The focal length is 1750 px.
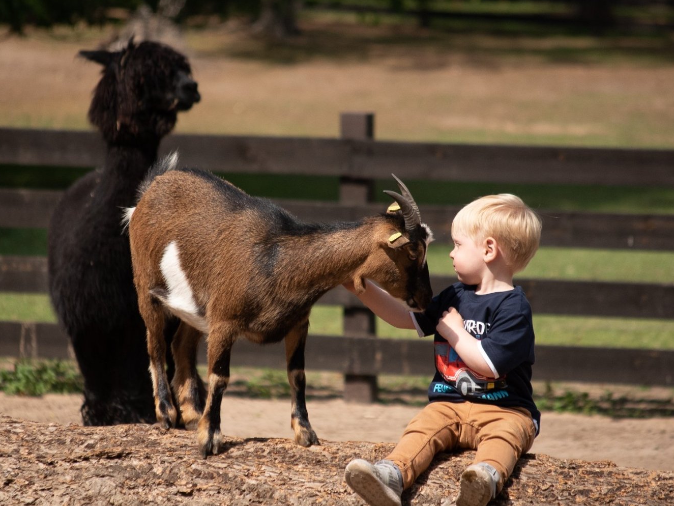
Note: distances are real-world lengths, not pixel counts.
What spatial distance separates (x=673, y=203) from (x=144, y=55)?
21708 mm

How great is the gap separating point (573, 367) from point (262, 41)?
5011 cm

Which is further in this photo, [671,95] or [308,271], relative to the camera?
[671,95]

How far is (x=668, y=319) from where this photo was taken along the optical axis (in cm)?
1217

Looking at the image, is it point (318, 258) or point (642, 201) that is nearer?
point (318, 258)

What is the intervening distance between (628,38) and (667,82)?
1500 centimetres

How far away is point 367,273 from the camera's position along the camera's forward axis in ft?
20.7

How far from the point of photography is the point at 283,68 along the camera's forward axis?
179ft

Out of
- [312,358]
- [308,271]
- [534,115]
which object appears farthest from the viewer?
[534,115]

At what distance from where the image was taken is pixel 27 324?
13058 millimetres

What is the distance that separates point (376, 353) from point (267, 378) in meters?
1.82

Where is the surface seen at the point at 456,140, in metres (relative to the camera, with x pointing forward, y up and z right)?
(38.46, 2.47, 2.62)

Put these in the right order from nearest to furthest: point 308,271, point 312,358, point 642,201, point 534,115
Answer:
point 308,271
point 312,358
point 642,201
point 534,115

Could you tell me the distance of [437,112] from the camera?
45.4m

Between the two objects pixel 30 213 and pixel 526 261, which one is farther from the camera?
pixel 30 213

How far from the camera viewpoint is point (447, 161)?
41.5 ft

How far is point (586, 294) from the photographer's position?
485 inches

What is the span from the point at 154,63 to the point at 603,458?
351 centimetres

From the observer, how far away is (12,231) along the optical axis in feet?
75.3

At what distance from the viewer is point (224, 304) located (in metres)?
6.46

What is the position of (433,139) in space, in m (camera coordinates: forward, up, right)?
(38.19, 2.46, 2.10)

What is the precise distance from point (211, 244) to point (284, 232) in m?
0.29

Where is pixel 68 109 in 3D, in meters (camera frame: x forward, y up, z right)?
(43.15, 3.52, -6.60)
